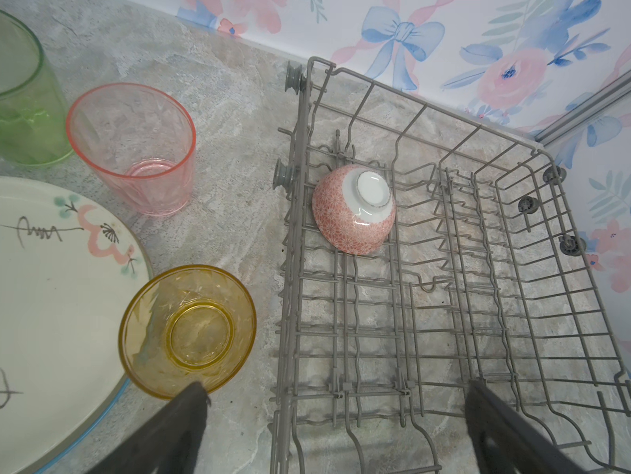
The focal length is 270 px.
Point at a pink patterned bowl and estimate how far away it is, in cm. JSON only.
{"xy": [354, 203], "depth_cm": 30.7}
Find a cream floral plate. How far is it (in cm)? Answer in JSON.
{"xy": [56, 265], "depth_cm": 21.2}
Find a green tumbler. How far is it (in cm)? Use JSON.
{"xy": [25, 83], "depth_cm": 18.7}
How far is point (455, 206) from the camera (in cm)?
46.3
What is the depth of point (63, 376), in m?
0.19
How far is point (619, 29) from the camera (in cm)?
47.4
